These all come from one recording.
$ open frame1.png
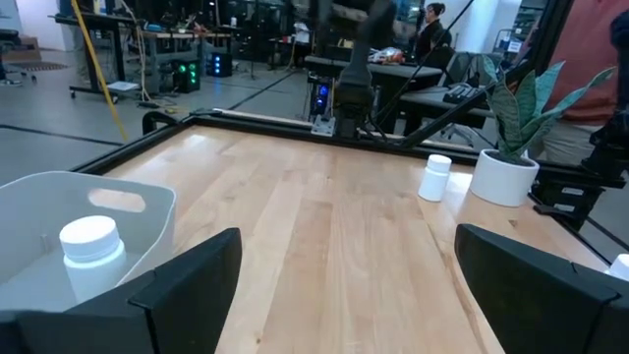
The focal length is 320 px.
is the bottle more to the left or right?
right
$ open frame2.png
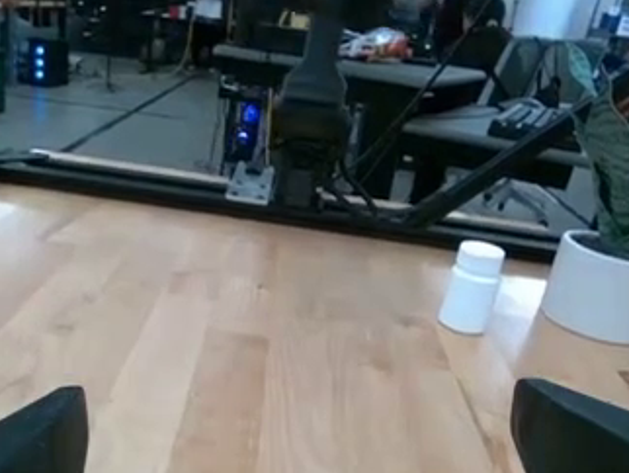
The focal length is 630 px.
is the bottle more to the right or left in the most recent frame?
right
